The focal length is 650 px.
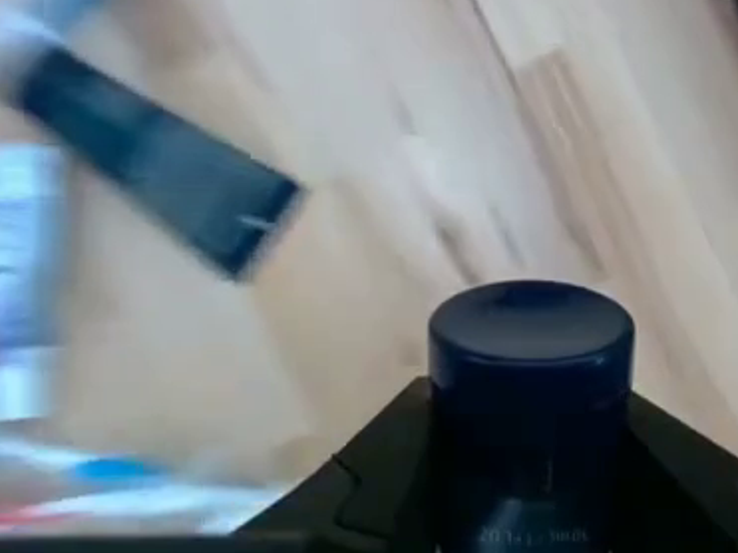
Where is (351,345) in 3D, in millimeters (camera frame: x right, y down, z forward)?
(-6, 28, 266)

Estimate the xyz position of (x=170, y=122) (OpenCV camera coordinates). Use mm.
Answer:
(-78, -62, 272)

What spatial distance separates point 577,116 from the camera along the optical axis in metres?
0.259

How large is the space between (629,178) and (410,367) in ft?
0.393

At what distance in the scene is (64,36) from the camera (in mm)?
277

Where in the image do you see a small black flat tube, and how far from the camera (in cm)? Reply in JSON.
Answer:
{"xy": [526, 458], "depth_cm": 7.7}

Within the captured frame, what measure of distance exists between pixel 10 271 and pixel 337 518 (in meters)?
0.252

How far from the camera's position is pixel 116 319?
274mm

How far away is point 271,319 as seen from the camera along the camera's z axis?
269mm

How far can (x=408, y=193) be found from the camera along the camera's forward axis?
10.42 inches

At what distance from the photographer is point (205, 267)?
271 mm

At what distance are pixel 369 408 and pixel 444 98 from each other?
13.1cm

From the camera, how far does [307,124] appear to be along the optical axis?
26.9 centimetres

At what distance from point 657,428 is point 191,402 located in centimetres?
22.2

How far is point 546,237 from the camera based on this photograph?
25.9cm
